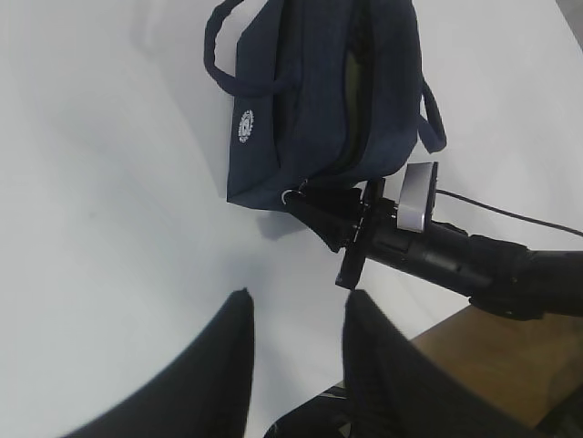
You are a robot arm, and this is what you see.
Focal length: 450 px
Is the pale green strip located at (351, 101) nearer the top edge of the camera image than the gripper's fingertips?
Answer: yes
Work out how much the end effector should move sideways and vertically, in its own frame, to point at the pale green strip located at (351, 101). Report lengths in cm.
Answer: right by 3.7 / up by 2.8
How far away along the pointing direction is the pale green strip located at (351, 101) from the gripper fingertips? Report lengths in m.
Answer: 0.209
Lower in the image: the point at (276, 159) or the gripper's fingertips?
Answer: the gripper's fingertips
